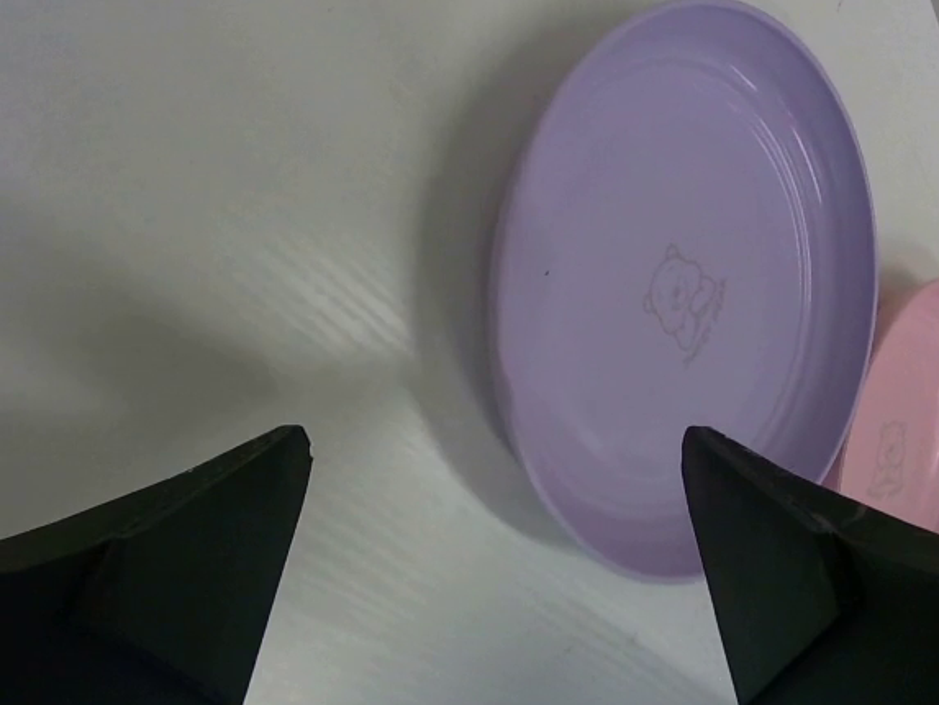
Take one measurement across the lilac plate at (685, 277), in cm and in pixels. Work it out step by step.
True span ≈ 19.0 cm
Edge pixels: (684, 0), (684, 577)
Span in the image = 577 - 0 = 577 px
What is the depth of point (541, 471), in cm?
20.6
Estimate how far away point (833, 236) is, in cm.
27.3
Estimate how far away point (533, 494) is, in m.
0.216
